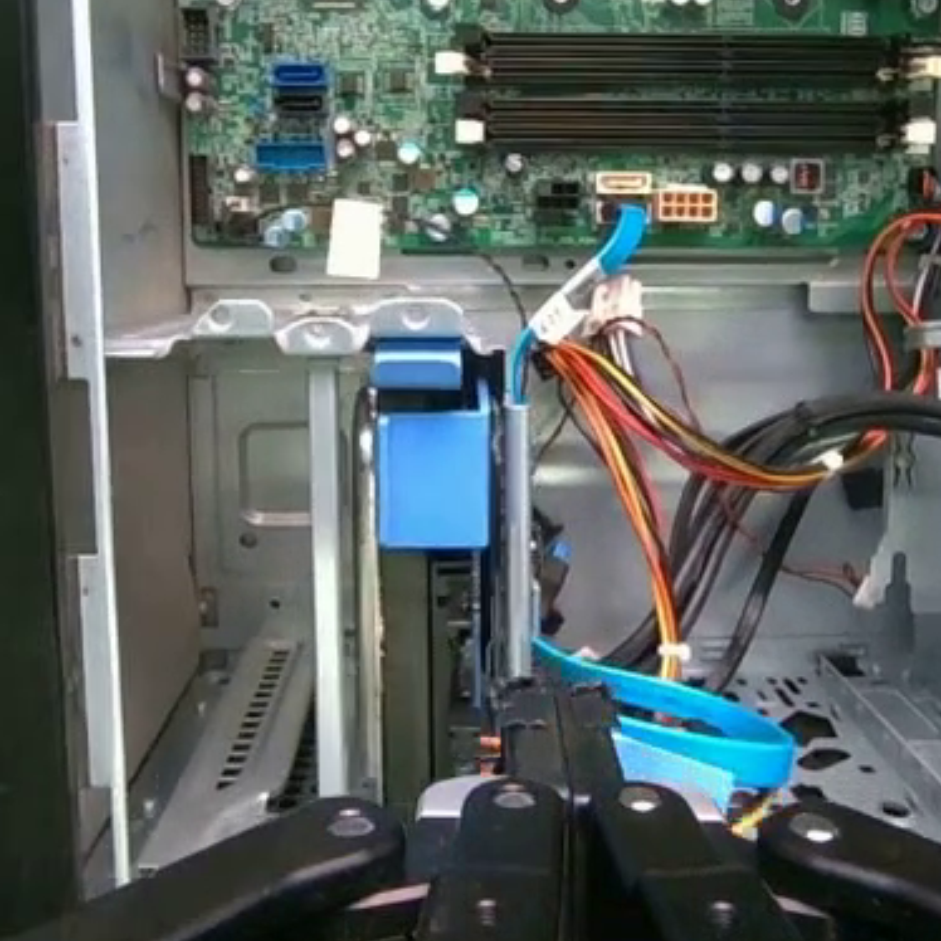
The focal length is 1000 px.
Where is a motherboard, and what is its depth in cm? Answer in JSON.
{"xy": [489, 3], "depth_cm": 31.9}
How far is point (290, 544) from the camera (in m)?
0.35
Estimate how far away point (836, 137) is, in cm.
32.5
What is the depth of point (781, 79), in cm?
32.2
